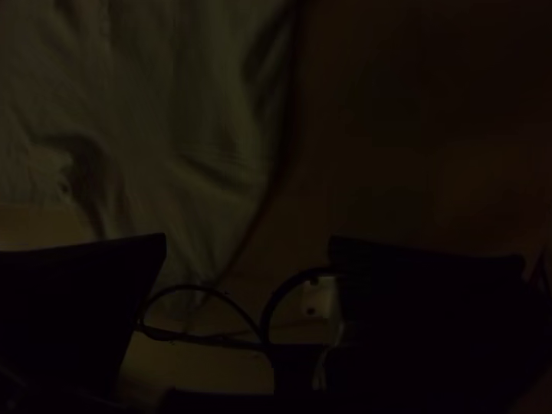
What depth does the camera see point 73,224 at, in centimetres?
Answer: 22.0 cm.
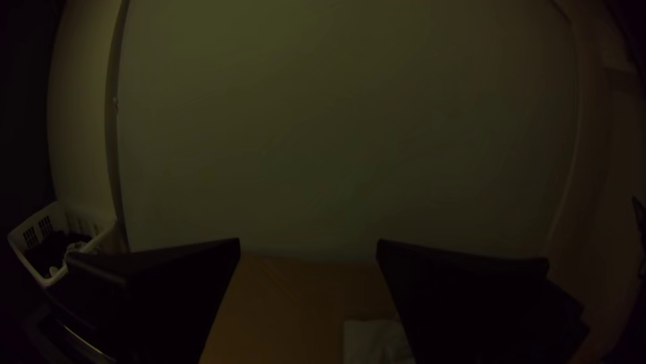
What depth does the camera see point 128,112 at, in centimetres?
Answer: 48.8 cm.
